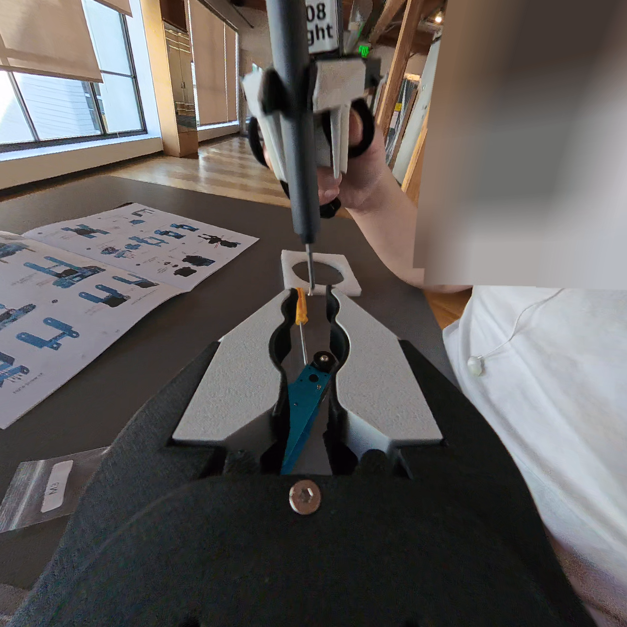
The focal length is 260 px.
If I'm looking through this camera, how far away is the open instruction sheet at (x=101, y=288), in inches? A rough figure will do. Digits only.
12
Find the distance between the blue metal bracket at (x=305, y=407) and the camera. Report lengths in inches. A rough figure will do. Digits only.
7
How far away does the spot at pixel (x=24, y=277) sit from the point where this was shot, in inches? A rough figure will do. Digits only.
12
